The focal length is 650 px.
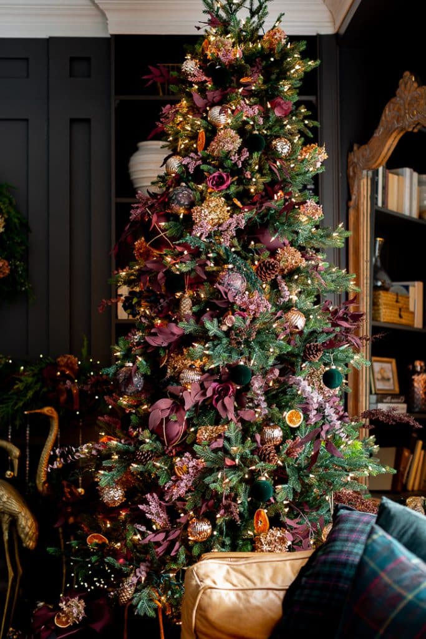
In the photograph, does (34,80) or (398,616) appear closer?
(398,616)

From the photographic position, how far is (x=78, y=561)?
2.46m

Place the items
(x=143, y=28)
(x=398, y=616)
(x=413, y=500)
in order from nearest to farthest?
1. (x=398, y=616)
2. (x=413, y=500)
3. (x=143, y=28)

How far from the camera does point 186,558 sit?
2.01 metres

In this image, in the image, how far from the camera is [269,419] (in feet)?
6.68

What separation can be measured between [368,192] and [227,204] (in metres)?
1.22

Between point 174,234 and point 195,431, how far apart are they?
642mm

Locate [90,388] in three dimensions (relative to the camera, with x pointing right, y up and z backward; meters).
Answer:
(-0.51, -0.29, -2.71)

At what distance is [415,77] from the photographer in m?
2.61

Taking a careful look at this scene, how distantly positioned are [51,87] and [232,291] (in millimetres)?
1898

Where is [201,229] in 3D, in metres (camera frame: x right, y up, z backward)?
(-0.04, 0.28, -2.03)

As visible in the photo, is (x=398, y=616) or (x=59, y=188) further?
(x=59, y=188)

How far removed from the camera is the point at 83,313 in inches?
128

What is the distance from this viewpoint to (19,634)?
2623 millimetres

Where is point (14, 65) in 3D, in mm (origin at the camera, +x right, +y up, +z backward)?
(-1008, 1292, -3322)

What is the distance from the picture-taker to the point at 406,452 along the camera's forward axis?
3.23 m

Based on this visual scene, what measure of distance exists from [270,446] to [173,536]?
1.31 feet

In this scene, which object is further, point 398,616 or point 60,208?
point 60,208

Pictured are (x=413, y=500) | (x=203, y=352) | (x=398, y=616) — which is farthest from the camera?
(x=413, y=500)

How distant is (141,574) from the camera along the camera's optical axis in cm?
202

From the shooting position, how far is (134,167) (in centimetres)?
317

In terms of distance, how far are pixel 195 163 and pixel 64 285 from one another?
1.32 m

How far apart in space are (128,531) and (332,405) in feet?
2.49
